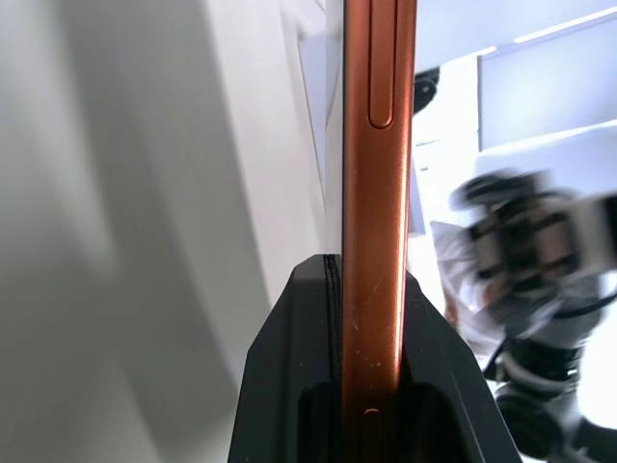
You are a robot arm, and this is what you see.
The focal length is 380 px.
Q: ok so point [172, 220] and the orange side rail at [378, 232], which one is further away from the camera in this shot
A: Point [172, 220]
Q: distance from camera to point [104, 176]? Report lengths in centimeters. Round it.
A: 10 centimeters
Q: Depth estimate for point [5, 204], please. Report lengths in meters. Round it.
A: 0.07 meters
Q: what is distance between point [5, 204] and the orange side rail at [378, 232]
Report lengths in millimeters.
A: 72 millimeters
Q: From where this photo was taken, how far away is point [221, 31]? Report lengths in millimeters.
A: 164 millimeters
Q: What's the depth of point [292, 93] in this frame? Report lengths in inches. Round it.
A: 9 inches
